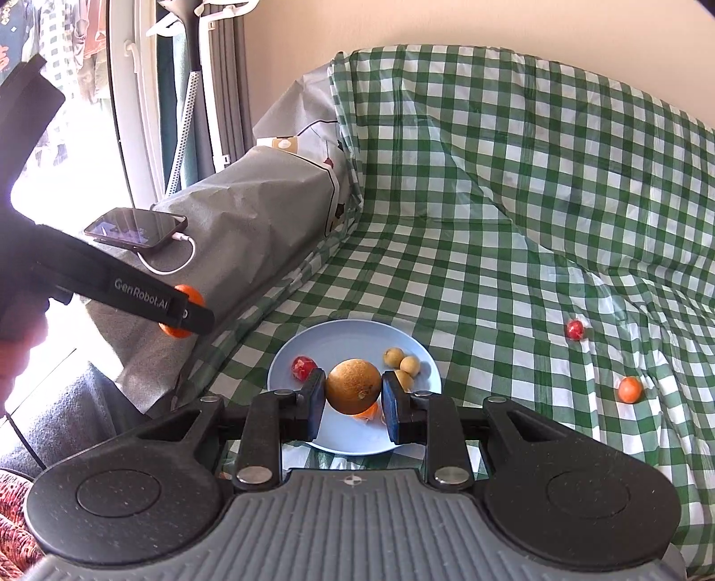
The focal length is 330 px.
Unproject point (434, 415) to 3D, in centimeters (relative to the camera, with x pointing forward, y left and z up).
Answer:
(8.4, -2.1, -3.1)

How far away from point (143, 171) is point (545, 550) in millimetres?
1282

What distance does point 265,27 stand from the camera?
77.7 cm

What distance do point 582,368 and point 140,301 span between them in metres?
0.52

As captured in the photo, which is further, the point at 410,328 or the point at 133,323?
the point at 410,328

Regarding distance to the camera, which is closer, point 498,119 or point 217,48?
point 498,119

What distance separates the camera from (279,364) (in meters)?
0.38

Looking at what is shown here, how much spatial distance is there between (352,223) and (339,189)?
77 mm

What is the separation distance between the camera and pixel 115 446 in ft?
0.18

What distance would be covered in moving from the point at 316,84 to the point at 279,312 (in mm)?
574

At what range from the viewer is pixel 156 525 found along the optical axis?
0.123ft

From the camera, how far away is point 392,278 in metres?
0.57

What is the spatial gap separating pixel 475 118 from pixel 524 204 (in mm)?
206

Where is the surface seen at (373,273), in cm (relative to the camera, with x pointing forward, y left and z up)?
(57.6, -3.3, 4.6)

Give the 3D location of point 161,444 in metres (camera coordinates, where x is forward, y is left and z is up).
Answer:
(0.061, 0.044, -0.033)

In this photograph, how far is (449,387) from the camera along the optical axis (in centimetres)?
38.3

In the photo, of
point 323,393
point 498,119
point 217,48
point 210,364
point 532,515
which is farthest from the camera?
point 217,48

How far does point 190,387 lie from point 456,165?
624mm

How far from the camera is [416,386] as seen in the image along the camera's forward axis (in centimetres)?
38.1

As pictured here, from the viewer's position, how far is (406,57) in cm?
59.8

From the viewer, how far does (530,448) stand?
0.06 metres

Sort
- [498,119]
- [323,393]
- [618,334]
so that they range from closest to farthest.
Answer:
[323,393] < [618,334] < [498,119]

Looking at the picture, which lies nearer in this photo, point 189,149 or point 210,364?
point 210,364
